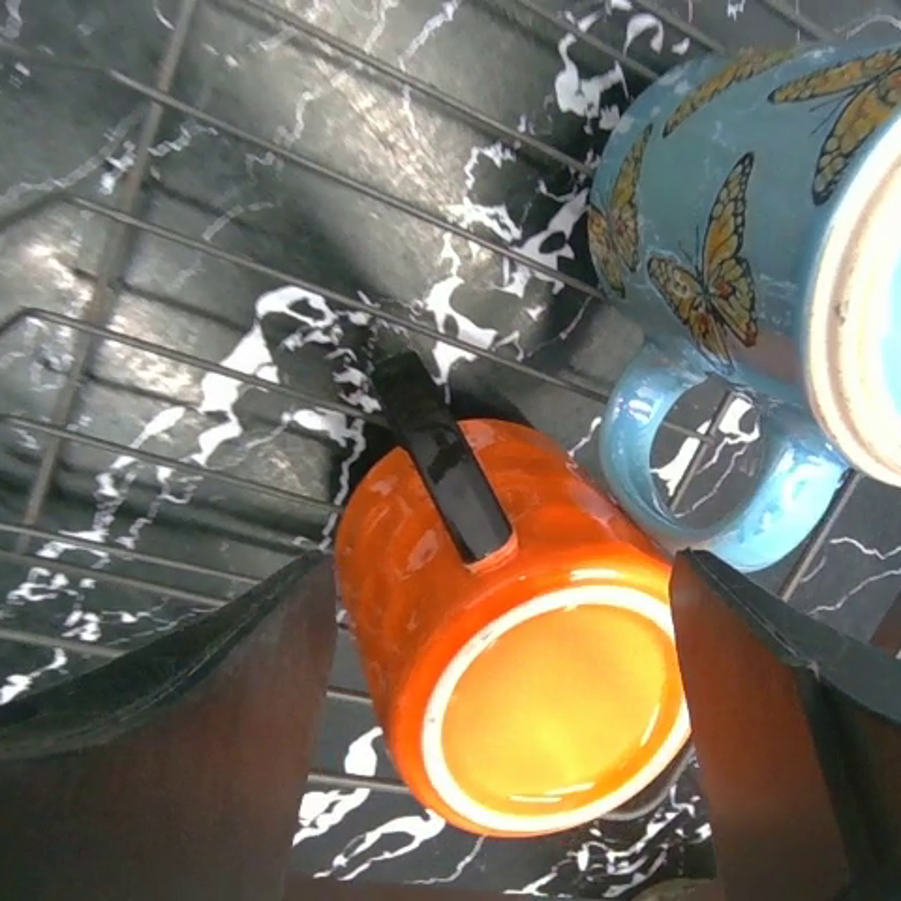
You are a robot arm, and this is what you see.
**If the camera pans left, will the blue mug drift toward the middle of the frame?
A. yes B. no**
B.

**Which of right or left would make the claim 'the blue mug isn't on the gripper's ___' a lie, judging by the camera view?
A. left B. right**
B.

